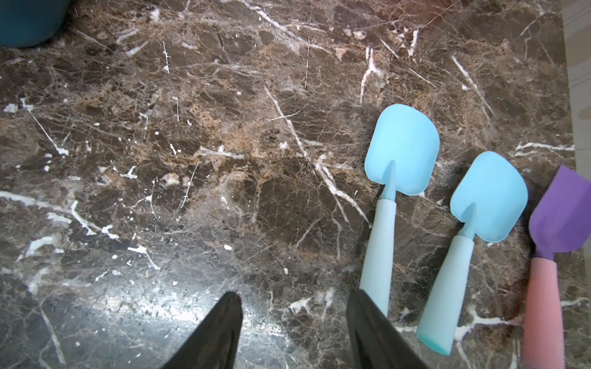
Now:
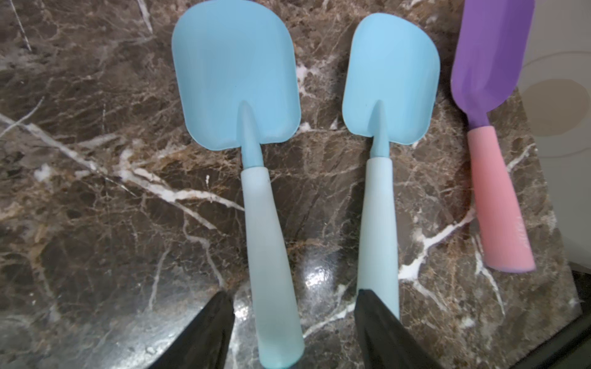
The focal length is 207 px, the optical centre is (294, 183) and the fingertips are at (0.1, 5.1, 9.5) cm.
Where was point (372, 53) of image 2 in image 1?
[484, 173]
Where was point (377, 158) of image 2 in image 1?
[465, 237]
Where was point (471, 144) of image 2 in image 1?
[533, 268]
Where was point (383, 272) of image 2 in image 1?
[445, 318]
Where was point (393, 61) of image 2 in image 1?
[495, 184]
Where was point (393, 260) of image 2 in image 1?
[456, 314]
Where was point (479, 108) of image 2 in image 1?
[547, 246]
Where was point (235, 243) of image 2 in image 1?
[355, 238]
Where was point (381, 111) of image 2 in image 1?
[474, 210]
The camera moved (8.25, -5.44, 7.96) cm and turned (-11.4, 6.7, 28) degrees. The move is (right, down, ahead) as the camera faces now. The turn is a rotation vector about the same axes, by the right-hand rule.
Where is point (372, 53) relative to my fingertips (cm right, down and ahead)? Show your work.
In image 1: (484, 173)
Lens distortion: small
Without the rotation = (484, 173) rotated by (11.4, -6.7, -28) degrees = (420, 53)
Disparity in x = 420 - 372 = 48 px
Pixels from centre = 420 - 294 = 126 px
Depth = (focal length × move right - pixels from centre × move ahead) / disparity = (207 × 8.25 - 126 × 7.96) / 48 = (1707.75 - 1002.96) / 48 = 704.79 / 48 = 14.7 cm
Right of the camera ≈ 5.6 cm
Down from the camera ≈ -8.6 cm
Offset = (right, down, depth) - fingertips = (5.6, -8.6, 14.7) - (0.1, 5.1, 9.5) = (5.5, -13.7, 5.2) cm
Between the fingers? no
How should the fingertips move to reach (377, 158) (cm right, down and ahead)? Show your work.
In image 1: (465, 237)
Lens distortion: small
Without the rotation = (465, 237) rotated by (11.4, -6.7, -28) degrees = (425, 120)
Disparity in x = 425 - 377 = 48 px
Pixels from centre = 425 - 294 = 131 px
Depth = (focal length × move right - pixels from centre × move ahead) / disparity = (207 × 8.25 - 131 × 7.96) / 48 = (1707.75 - 1042.76) / 48 = 664.99 / 48 = 13.9 cm
Right of the camera = (x - centre x) × depth / focal length = (377 - 294) × 13.9 / 207 = 5.6 cm
Down from the camera = (y - centre y) × depth / focal length = (158 - 183) × 13.9 / 207 = -1.7 cm
Offset = (right, down, depth) - fingertips = (5.6, -1.7, 13.9) - (0.1, 5.1, 9.5) = (5.5, -6.8, 4.4) cm
Between the fingers? no
